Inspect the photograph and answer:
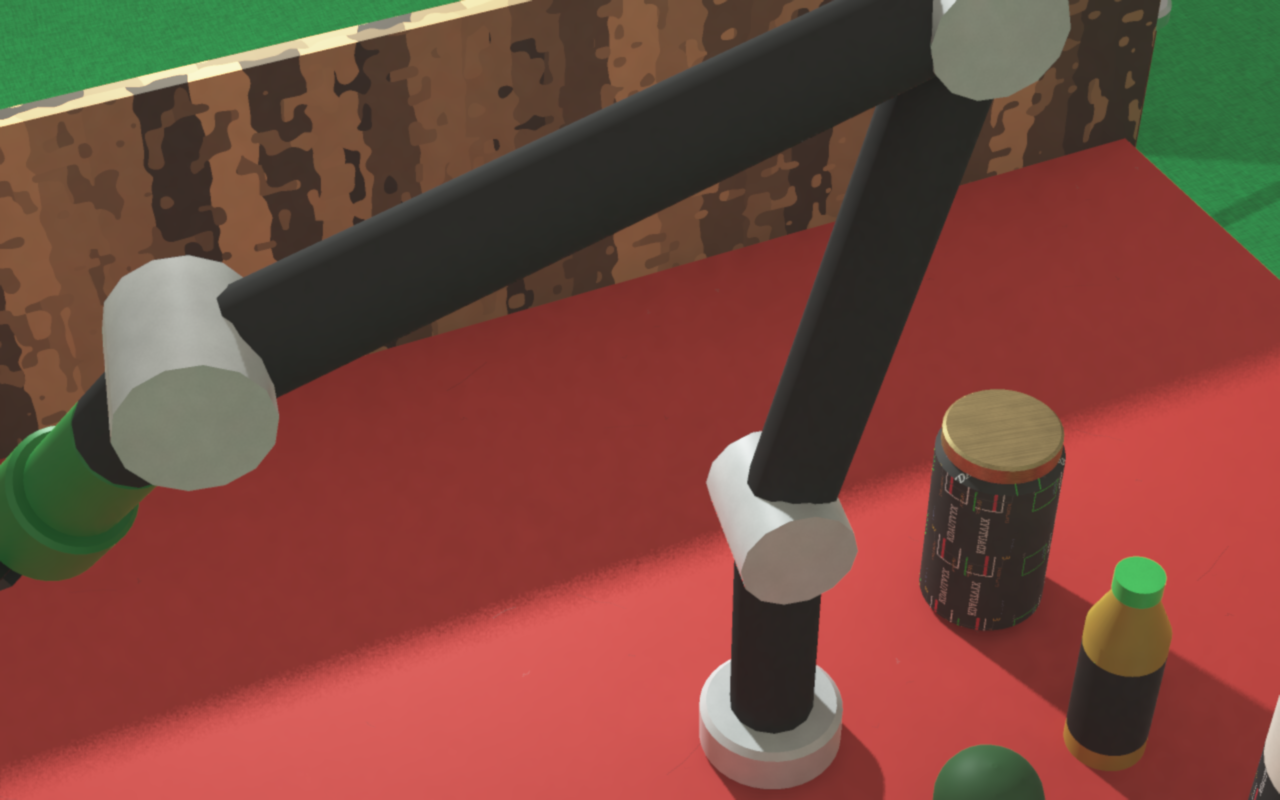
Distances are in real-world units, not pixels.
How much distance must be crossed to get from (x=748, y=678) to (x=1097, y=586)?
0.979 ft

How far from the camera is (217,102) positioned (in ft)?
4.637

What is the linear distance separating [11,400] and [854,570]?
24.20 inches

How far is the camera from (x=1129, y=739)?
4.207 ft

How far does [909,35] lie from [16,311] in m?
0.757

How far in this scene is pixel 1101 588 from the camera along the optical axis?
1418 mm

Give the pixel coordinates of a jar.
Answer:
[992,509]

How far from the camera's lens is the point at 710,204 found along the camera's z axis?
1660 mm

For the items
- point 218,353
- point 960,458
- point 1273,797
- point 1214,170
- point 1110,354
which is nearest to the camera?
point 218,353

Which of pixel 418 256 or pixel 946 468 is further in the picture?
pixel 946 468

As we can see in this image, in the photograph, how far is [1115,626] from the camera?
1229 millimetres

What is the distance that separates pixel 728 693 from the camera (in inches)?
51.41

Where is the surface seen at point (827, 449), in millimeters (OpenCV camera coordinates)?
(102, 27, 1128)

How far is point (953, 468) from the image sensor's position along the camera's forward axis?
1312 mm

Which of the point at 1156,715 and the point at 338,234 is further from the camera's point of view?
the point at 1156,715

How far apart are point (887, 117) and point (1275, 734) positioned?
38.7 cm

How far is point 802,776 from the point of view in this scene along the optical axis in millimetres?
1286

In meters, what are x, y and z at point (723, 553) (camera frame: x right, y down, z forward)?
(0.058, 0.107, 1.445)
